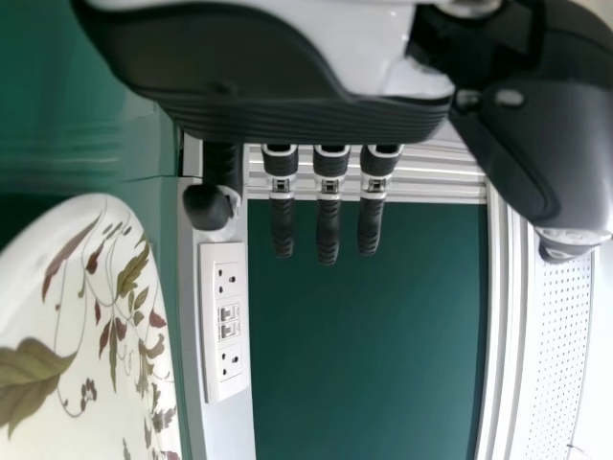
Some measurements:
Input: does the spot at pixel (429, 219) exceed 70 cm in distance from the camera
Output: No
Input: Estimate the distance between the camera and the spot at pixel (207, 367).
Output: 36.5 cm
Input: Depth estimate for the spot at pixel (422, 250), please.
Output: 50.8 cm
